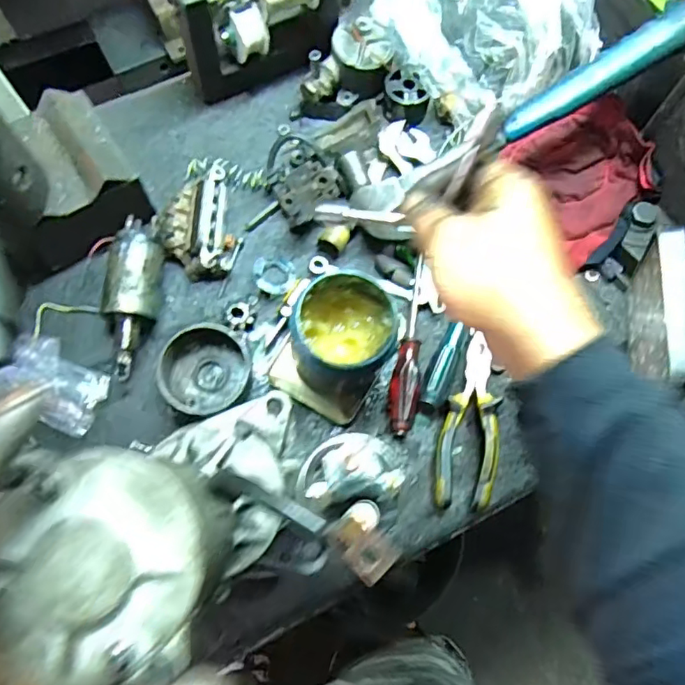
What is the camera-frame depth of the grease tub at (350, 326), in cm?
49.9
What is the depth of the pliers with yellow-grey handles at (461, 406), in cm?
51.1
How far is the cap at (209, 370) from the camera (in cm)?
51.2
